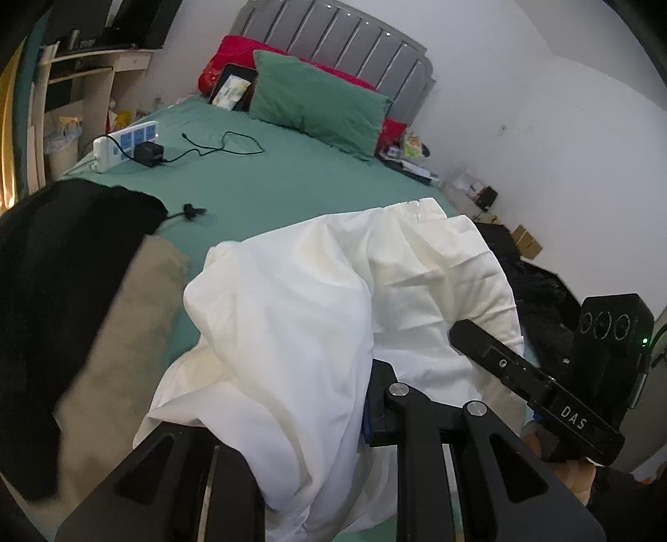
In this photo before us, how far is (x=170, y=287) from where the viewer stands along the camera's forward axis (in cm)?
22.8

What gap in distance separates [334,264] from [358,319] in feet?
0.084

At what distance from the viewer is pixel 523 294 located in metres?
0.628

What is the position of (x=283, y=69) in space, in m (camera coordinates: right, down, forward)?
(-0.210, -0.900, 0.864)

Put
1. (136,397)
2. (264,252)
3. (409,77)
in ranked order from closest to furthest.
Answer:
(264,252)
(136,397)
(409,77)

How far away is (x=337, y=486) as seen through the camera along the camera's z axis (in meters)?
0.060

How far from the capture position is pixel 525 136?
1.697 meters

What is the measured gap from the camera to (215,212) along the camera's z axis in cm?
39.2

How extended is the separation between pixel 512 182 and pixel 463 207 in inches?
24.20

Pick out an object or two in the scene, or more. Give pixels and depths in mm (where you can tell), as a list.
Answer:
- black garment (63, 271)
- power strip (125, 144)
- green bed (271, 188): 534 mm

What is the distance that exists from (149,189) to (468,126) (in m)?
2.402

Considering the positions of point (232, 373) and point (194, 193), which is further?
point (194, 193)

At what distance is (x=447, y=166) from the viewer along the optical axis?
6.803 ft

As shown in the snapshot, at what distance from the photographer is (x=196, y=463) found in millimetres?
43

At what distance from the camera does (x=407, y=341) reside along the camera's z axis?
124mm

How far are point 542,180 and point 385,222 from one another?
2458 mm

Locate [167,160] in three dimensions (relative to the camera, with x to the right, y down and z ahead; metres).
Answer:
(-0.356, -0.245, 0.440)

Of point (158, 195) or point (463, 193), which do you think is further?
point (463, 193)
